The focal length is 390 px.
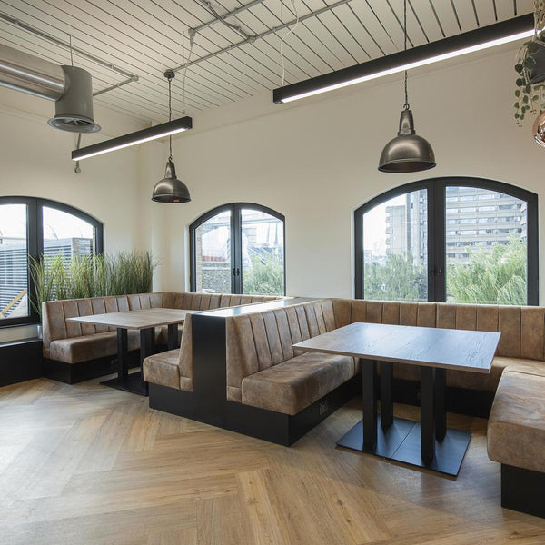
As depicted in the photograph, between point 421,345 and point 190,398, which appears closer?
point 421,345

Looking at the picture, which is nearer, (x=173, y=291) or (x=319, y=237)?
(x=319, y=237)

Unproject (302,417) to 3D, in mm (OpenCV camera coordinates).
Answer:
(240, 1143, 3088)

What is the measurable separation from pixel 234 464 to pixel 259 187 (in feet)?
12.6

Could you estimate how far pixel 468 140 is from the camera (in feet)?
13.6

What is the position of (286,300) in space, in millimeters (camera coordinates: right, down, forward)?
(164, 324, 4570)

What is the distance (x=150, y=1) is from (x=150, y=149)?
312 centimetres

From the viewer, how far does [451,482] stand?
243 centimetres

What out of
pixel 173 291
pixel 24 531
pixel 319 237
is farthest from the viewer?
pixel 173 291

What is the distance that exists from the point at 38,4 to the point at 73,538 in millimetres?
4114

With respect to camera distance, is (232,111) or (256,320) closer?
(256,320)

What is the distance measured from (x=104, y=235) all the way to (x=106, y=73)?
92.5 inches

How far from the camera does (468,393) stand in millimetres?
3449

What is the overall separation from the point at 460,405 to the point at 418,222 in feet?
6.74

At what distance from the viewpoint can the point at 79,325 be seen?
4.95 meters

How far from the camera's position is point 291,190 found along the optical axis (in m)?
5.30

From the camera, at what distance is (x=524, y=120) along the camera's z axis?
3848mm

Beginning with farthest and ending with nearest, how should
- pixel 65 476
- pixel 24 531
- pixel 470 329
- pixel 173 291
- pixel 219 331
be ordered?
1. pixel 173 291
2. pixel 470 329
3. pixel 219 331
4. pixel 65 476
5. pixel 24 531

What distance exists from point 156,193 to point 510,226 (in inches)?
149

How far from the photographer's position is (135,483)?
2445 mm

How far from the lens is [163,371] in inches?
140

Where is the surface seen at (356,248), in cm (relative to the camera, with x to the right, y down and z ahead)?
(106, -30, 495)

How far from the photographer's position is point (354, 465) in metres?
2.65
